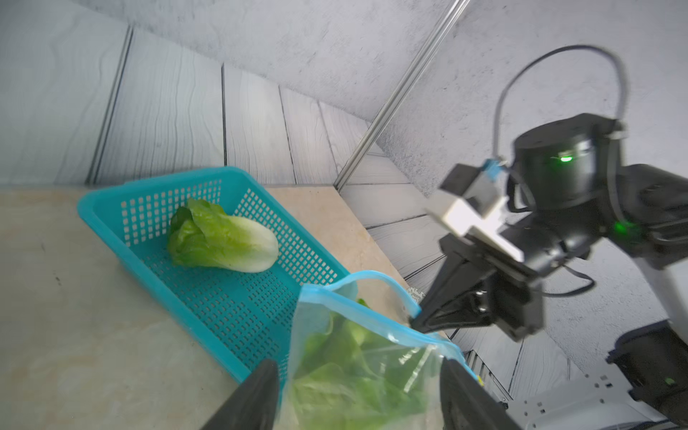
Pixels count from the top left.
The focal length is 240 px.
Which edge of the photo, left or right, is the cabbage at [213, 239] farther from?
right
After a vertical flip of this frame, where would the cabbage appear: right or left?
left
